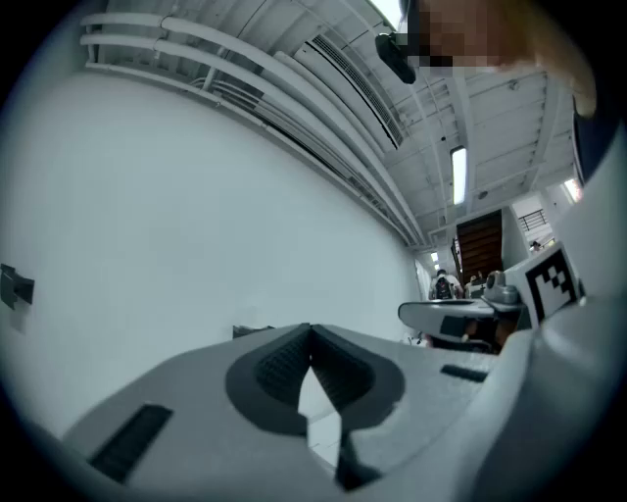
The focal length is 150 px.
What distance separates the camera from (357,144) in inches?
44.11

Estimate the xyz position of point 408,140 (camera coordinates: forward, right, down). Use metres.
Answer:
(1.339, 1.134, -1.332)

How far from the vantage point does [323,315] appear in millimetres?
961

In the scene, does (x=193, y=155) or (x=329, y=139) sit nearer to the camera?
(x=193, y=155)

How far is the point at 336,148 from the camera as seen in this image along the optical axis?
3.784 feet

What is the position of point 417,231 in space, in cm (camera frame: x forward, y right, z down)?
(264.9, 214.4, -41.2)

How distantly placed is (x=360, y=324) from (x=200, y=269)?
1281 millimetres

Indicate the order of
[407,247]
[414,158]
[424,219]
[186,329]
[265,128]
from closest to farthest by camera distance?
[186,329]
[265,128]
[414,158]
[424,219]
[407,247]

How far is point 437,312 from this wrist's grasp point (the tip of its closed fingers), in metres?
0.118

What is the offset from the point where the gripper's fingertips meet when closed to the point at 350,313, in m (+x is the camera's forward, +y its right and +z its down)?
(1.059, 0.303, 0.462)

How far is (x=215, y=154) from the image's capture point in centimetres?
68.2

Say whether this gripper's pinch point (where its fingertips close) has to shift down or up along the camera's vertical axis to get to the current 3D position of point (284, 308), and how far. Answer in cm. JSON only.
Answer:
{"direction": "down", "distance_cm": 25.7}

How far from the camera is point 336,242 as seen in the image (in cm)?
127.7

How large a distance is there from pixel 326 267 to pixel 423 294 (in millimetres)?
4536

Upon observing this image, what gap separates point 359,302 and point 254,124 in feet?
5.962

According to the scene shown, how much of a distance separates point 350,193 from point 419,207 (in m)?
1.649

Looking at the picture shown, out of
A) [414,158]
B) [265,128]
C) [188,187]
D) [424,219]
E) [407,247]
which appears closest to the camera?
[188,187]

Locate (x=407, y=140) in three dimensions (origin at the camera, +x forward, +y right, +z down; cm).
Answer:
(133.9, 111.9, -132.8)

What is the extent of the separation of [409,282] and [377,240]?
1664mm

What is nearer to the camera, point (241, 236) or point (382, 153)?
point (241, 236)

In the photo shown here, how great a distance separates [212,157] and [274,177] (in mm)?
432

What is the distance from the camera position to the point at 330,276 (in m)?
1.111

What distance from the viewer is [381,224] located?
2.360 metres

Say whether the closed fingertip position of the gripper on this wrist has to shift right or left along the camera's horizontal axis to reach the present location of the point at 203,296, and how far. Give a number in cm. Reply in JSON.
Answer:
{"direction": "left", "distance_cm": 46.7}

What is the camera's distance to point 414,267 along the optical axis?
3.711 meters

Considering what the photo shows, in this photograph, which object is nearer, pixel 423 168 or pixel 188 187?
pixel 188 187

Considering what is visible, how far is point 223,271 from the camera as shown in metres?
0.610
